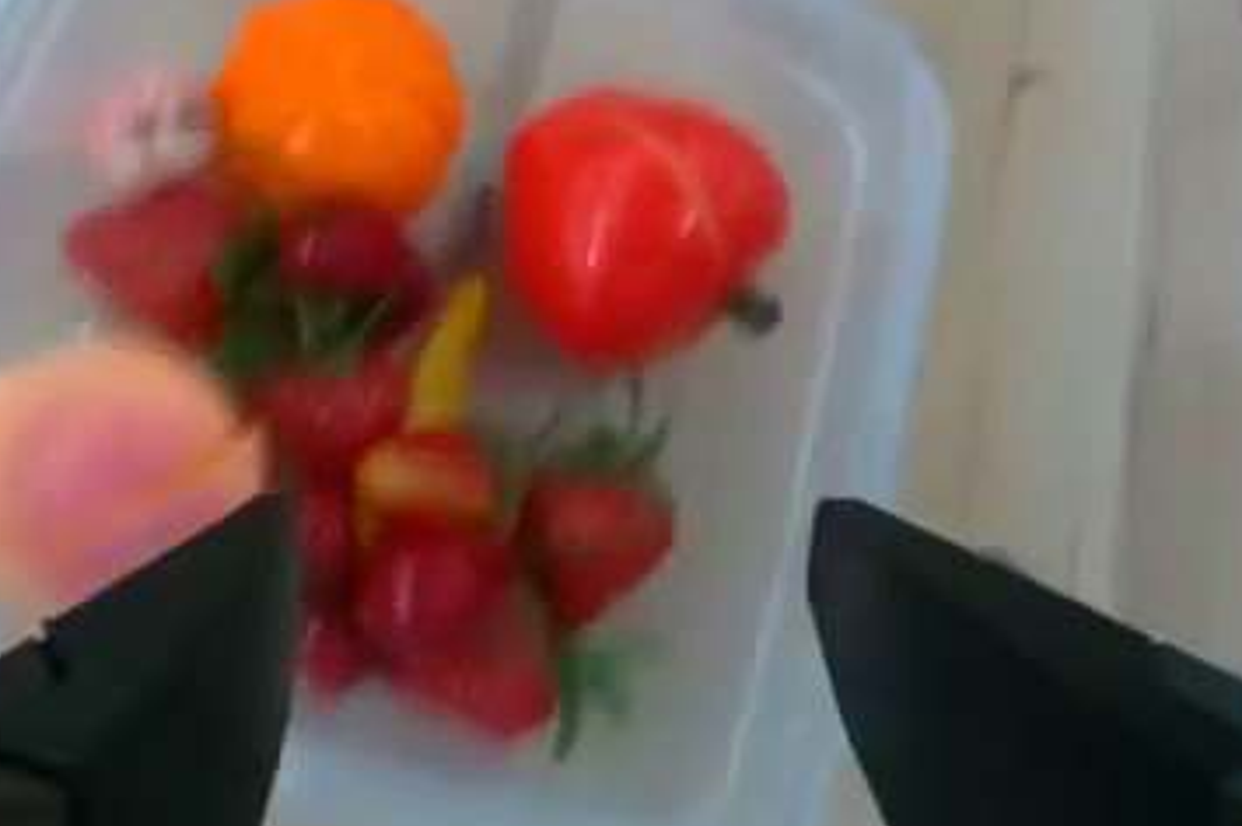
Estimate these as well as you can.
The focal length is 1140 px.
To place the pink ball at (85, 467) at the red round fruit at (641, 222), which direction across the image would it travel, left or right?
Right.
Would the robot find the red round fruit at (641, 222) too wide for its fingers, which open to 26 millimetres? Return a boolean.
True
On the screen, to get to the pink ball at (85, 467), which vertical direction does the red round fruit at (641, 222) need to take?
Down.
